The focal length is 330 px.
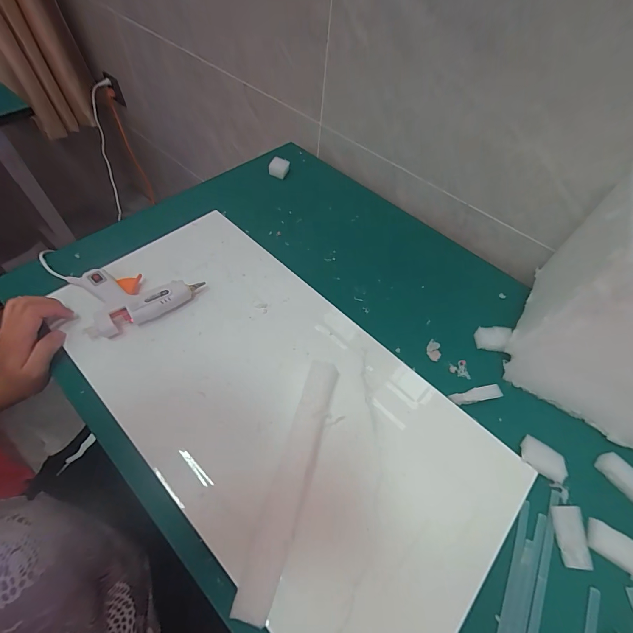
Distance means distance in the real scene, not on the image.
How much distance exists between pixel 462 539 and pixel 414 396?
151 mm

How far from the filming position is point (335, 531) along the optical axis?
33.3 centimetres

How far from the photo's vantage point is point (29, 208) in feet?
4.202

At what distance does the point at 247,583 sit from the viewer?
0.301 m

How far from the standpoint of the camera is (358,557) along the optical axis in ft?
1.057

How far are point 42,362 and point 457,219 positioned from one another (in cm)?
67.9

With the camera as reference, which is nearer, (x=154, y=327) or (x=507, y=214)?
(x=154, y=327)

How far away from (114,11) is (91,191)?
674mm

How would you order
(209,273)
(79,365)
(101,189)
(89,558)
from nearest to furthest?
1. (89,558)
2. (79,365)
3. (209,273)
4. (101,189)

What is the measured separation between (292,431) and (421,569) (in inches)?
7.03

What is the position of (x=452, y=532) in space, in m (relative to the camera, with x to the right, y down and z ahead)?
(0.139, 0.221, 0.341)

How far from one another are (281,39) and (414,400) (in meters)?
0.683

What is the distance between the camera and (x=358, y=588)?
30.9 centimetres

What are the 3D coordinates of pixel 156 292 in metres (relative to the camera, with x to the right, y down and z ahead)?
(-0.211, -0.032, 0.440)

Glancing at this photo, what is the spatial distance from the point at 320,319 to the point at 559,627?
1.300 feet

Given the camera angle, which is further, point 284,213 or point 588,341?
point 284,213

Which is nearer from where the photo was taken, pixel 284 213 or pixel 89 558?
pixel 89 558

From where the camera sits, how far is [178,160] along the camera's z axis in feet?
4.056

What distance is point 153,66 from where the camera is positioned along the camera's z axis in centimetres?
99.0

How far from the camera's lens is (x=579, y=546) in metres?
0.347

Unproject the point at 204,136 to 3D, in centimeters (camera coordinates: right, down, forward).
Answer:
(-34.8, -56.0, 103.6)

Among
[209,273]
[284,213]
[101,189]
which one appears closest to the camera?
[209,273]

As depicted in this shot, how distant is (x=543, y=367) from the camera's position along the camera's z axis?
408mm
